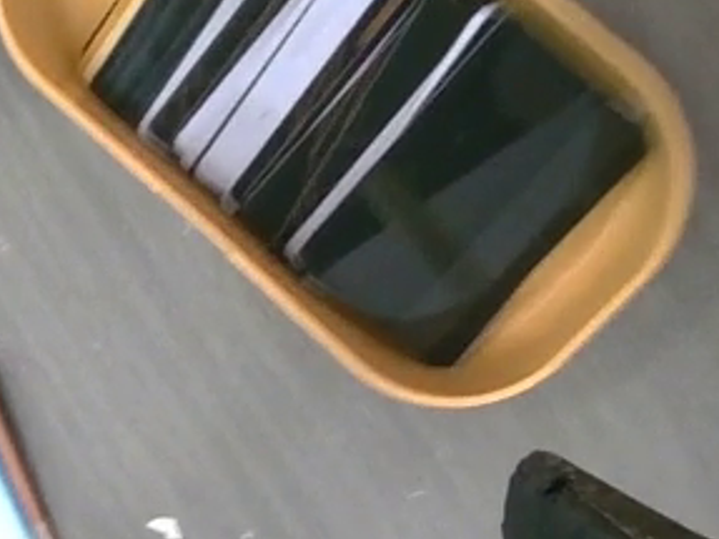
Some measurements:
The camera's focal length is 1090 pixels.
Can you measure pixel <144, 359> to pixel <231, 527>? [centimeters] Looks like 6.1 cm.
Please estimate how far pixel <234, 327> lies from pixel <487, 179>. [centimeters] About 9.1 cm apart.
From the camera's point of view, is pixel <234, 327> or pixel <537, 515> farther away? I think pixel <234, 327>.
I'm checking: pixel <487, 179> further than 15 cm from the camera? Yes.
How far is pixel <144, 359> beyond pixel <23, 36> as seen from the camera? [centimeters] That's about 4.5 cm.
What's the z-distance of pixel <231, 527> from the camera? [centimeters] I'd estimate 34.1 cm.
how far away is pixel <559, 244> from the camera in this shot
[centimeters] 31.1 cm, roughly.
